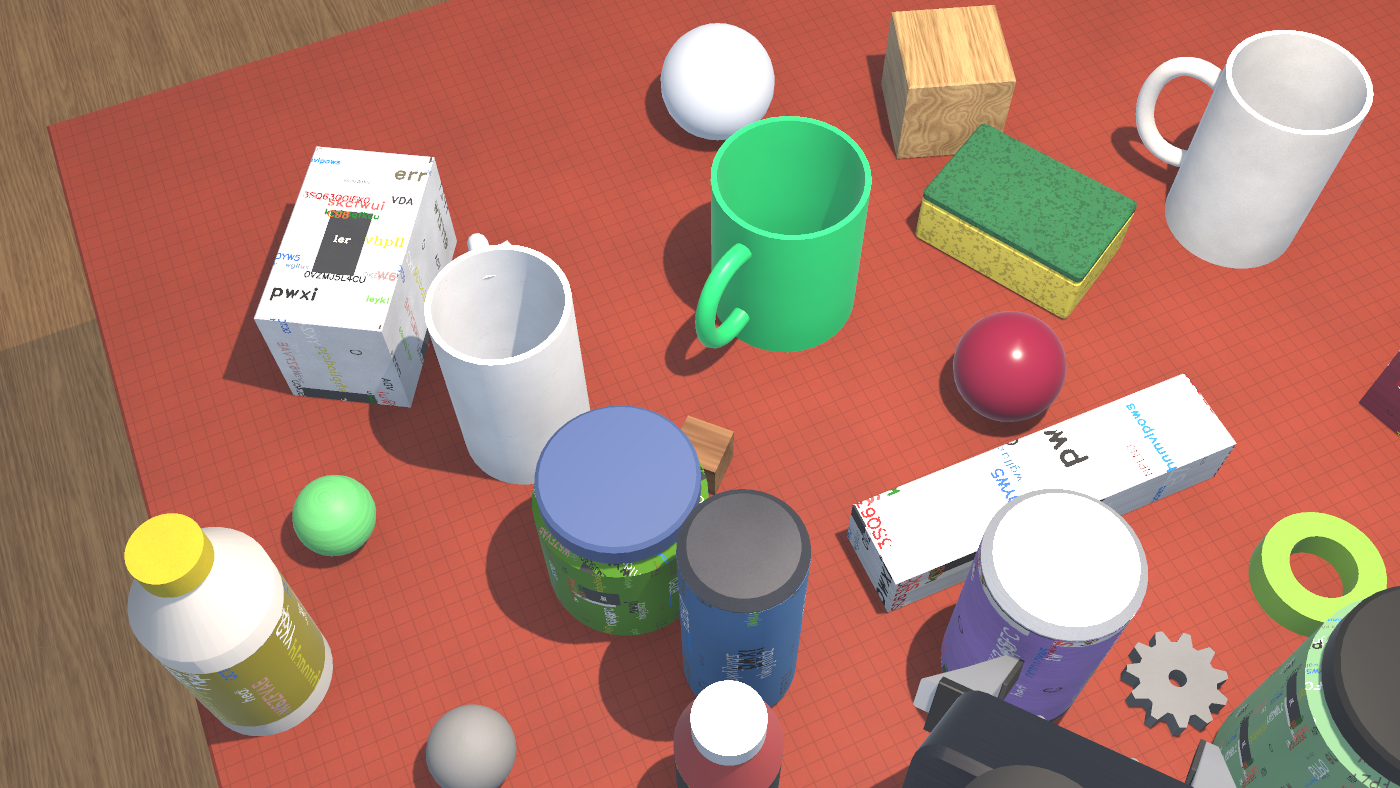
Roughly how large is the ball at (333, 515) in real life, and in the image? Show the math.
Real size: about 3.9 cm
Opposite edges: (292, 515), (375, 515)
Size in the image = 375 - 292 = 83 px
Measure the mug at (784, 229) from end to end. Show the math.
Real size: about 12.4 cm
Opposite edges: (772, 350), (797, 116)
Size in the image = sqrt((797 - 772)^2 + (350 - 116)^2) = 235 px
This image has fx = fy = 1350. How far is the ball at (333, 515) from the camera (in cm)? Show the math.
Depth = focal length * real size / size in the image = 1350 * 3.9 / 83 = 63.4 cm
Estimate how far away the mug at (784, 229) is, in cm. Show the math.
Depth = focal length * real size / size in the image = 1350 * 12.4 / 235 = 71.2 cm
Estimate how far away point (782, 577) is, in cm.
51.9
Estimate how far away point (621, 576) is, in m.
0.58
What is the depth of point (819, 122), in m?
0.69
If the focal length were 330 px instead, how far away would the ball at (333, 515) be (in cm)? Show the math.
Depth = focal length * real size / size in the image = 330 * 3.9 / 83 = 15.5 cm
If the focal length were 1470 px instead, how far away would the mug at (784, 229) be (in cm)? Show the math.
Depth = focal length * real size / size in the image = 1470 * 12.4 / 235 = 77.6 cm
